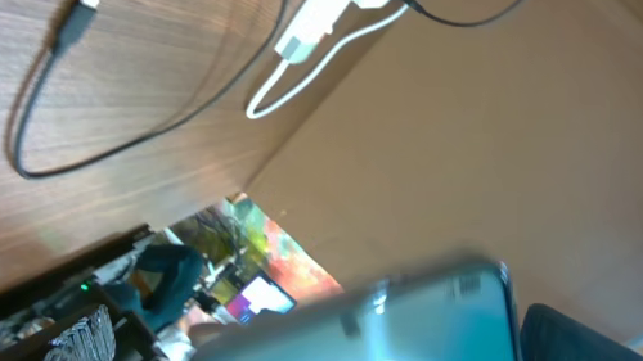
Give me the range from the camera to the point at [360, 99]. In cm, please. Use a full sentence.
The camera is separated from the point at [360, 99] by 88.0 cm.
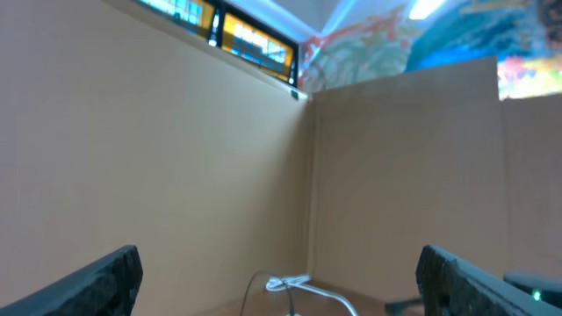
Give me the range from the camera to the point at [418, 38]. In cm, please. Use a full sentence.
The camera is separated from the point at [418, 38] by 240.3 cm.
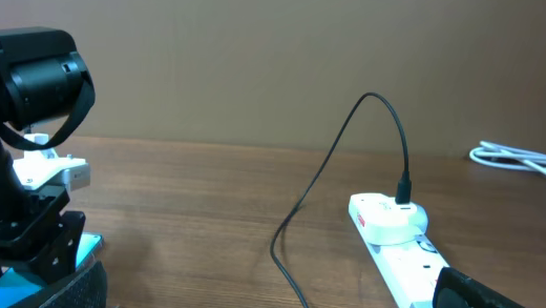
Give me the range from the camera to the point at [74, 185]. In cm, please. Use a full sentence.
The camera is separated from the point at [74, 185] by 32.6 cm.
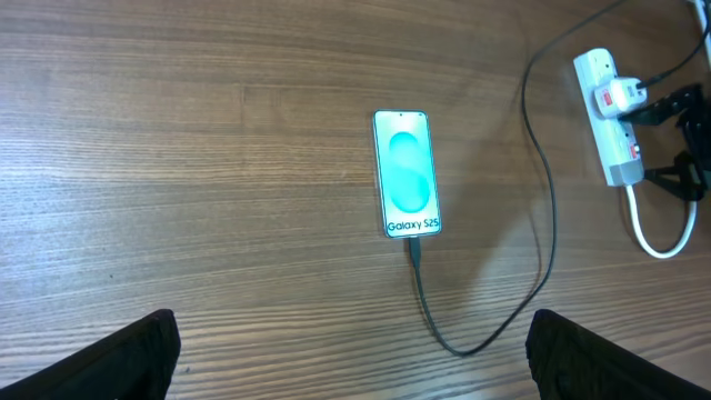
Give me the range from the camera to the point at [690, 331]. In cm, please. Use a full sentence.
The camera is separated from the point at [690, 331] by 56.0 cm.
